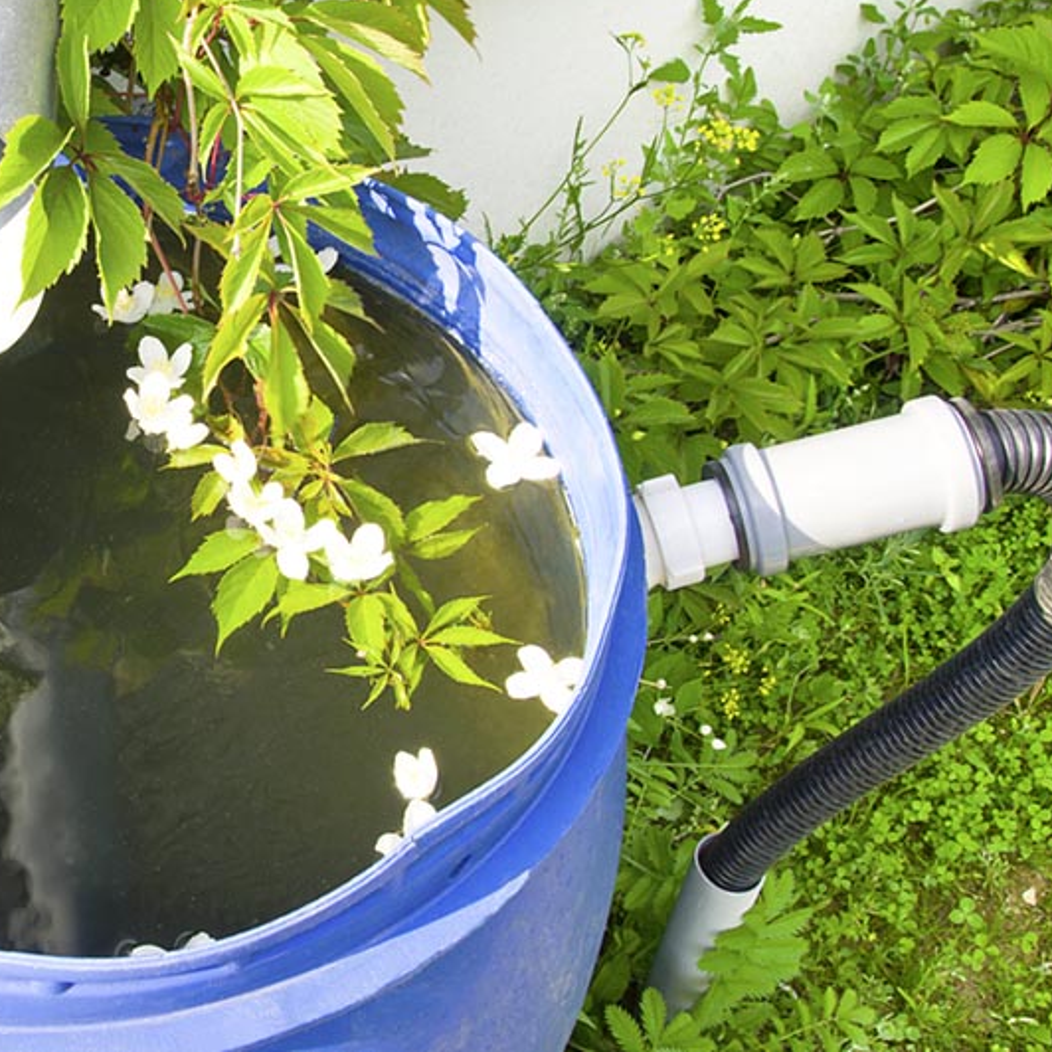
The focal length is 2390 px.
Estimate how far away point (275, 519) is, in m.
1.337
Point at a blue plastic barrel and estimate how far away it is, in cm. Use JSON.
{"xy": [252, 987], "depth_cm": 112.1}
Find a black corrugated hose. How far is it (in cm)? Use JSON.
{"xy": [987, 659], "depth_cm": 142.7}
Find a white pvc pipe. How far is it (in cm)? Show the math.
Pixel: (815, 495)
Edge pixels: (645, 538), (973, 455)
Span in pixels = √((973 − 645)² + (538 − 455)²) = 338 px
True span ≈ 20.0 cm
Depth = focal length × true span ÷ span in pixels = 2390 × 20.0 ÷ 338 = 141.4 cm
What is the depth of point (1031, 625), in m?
1.398
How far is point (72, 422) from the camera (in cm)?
141.3
